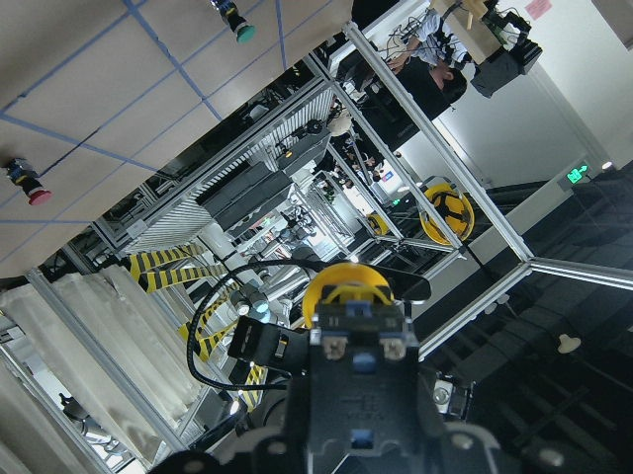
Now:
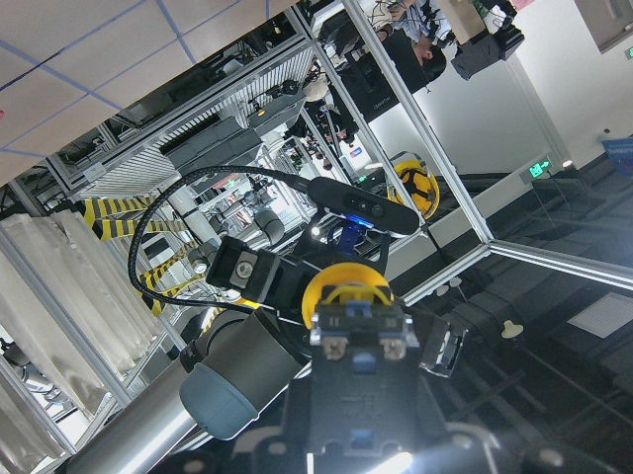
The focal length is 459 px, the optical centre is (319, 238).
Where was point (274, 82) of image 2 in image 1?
[298, 124]
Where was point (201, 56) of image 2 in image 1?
[226, 113]
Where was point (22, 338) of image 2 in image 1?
[79, 392]
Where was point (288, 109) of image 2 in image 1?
[314, 146]
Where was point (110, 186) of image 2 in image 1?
[152, 239]
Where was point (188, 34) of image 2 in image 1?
[212, 95]
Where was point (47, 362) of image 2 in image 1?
[105, 415]
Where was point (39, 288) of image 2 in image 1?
[93, 347]
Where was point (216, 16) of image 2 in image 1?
[236, 76]
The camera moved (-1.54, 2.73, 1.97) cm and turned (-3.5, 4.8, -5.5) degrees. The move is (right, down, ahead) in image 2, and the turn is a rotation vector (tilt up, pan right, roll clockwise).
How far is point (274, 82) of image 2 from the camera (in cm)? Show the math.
Match in image 1: (298, 124)
Lens distortion: small
With the camera's turn undone = (298, 124) rotated by (3.5, -4.8, 5.5) degrees = (271, 90)
Parallax in y = 90 - 82 = 8 px, too small to triangulate
Depth ~ 220.0 cm
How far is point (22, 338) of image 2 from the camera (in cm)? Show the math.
Match in image 1: (79, 392)
Lens distortion: small
With the camera's turn undone = (79, 392) rotated by (3.5, -4.8, 5.5) degrees = (19, 342)
Parallax in y = 342 - 338 = 4 px, too small to triangulate
Depth ~ 193.5 cm
